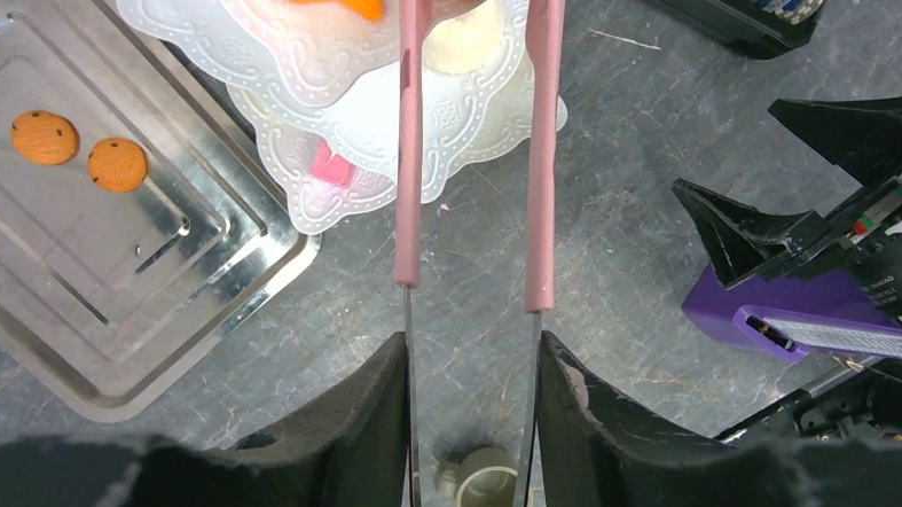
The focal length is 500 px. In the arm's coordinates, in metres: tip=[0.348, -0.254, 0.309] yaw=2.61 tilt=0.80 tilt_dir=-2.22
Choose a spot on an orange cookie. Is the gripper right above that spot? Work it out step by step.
Orange cookie: at (45, 138)
Where the gripper would land: (436, 267)
Error right in the picture: about -0.302 m
Error up in the picture: about 0.108 m
Picture right, in the arm's axes = (cos(yaw), sin(yaw)) = (cos(2.61), sin(2.61)) = (-0.862, 0.507)
Picture up, in the arm's axes = (-sin(yaw), cos(yaw)) = (-0.507, -0.862)
Move = error right * picture right + error up * picture up = -0.302 * (-0.862, 0.507) + 0.108 * (-0.507, -0.862) = (0.206, -0.246) m
New position = tip + move = (0.348, -0.254) + (0.206, -0.246) = (0.554, -0.500) m
Distance to move = sqrt(0.206^2 + (-0.246)^2) = 0.321 m
Lined up (within 0.02 m)? 0.321 >= 0.02, so no
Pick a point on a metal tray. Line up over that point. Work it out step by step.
Metal tray: at (130, 274)
Where the gripper would land: (436, 267)
Error right in the picture: about -0.254 m
Error up in the picture: about -0.001 m
Picture right, in the arm's axes = (cos(yaw), sin(yaw)) = (cos(2.61), sin(2.61)) = (-0.862, 0.507)
Picture up, in the arm's axes = (-sin(yaw), cos(yaw)) = (-0.507, -0.862)
Move = error right * picture right + error up * picture up = -0.254 * (-0.862, 0.507) + (-0.001) * (-0.507, -0.862) = (0.219, -0.128) m
New position = tip + move = (0.348, -0.254) + (0.219, -0.128) = (0.567, -0.382) m
Distance to move = sqrt(0.219^2 + (-0.128)^2) = 0.254 m
Lined up already (within 0.02 m)? 0.254 >= 0.02, so no
